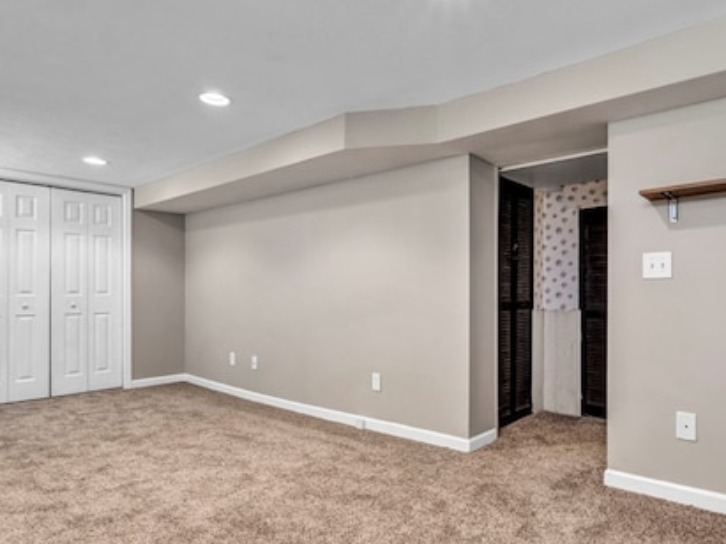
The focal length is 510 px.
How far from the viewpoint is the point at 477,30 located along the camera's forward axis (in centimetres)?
225

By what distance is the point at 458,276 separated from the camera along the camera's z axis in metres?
3.37

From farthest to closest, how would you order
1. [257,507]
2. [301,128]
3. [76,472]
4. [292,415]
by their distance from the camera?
[292,415]
[301,128]
[76,472]
[257,507]

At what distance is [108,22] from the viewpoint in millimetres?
2341

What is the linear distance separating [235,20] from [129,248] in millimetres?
4115

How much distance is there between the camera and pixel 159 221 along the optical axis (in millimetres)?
6044

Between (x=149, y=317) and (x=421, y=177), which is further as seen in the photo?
(x=149, y=317)

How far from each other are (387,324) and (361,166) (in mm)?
1158

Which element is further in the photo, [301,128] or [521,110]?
[301,128]

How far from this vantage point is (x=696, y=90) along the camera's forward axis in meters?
2.20

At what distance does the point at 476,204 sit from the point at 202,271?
11.6 feet

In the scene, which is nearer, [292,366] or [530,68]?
[530,68]

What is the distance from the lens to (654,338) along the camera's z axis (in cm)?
241

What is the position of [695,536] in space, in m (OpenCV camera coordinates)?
(1.42, 1.13, 1.96)

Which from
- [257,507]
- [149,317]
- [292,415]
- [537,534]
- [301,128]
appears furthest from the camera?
[149,317]

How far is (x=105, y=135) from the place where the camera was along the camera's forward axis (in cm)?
396

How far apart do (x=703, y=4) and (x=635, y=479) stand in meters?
2.18

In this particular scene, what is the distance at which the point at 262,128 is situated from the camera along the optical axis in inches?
145

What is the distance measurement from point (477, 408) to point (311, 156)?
2.05 meters

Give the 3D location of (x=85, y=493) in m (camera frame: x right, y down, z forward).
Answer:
(-1.43, 1.16, 2.74)

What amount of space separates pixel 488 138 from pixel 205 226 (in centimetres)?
375

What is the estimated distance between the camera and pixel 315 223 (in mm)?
4430

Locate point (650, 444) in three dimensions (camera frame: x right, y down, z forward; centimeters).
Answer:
(147, 88, 240)
